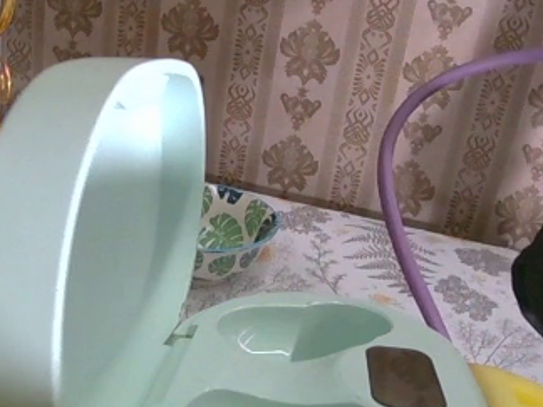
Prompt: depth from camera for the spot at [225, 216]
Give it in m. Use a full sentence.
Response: Along the camera's viewing axis, the spot at [225, 216] is 0.601 meters out.

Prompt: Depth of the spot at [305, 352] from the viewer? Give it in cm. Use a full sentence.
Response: The range from the camera to the spot at [305, 352] is 9.7 centimeters.

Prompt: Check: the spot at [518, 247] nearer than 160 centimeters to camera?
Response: yes

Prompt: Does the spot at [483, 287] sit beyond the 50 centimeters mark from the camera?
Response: yes

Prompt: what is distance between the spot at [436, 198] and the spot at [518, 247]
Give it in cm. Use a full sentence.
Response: The actual distance between the spot at [436, 198] and the spot at [518, 247] is close to 11.5 centimeters.

